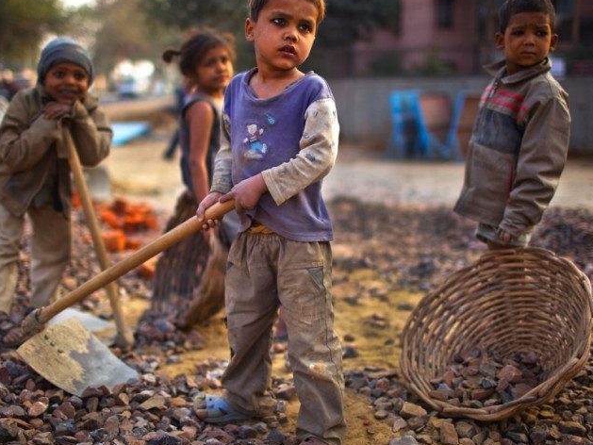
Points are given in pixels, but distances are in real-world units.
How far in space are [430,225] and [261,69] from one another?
4390 millimetres

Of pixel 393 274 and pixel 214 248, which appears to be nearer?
pixel 214 248

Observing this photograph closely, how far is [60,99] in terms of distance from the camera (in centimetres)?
334

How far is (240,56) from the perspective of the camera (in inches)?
591

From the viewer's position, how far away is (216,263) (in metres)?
3.62

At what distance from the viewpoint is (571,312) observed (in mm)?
2823

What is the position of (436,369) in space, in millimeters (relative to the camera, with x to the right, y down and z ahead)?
(703, 734, 3065)

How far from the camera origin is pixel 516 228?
2.93 m

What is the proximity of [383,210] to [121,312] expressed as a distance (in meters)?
4.27

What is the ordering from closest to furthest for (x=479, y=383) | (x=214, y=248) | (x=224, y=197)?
(x=224, y=197) < (x=479, y=383) < (x=214, y=248)

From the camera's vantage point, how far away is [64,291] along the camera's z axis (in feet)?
14.4

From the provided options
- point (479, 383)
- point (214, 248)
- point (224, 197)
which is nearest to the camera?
point (224, 197)

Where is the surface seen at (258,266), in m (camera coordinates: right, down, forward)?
(-0.15, 0.18, 2.46)

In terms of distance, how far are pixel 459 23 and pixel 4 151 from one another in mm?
18212

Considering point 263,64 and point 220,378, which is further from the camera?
point 220,378

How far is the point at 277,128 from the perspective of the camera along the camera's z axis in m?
2.35

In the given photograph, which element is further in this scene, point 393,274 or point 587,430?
point 393,274

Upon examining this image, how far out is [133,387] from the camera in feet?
9.55

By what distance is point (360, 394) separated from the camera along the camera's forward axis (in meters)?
3.02

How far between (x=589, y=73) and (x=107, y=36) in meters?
43.6

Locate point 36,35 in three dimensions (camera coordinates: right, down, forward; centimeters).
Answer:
(-863, -621, 2002)

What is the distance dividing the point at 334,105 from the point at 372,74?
13.6 m

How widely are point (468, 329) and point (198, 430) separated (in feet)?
4.88
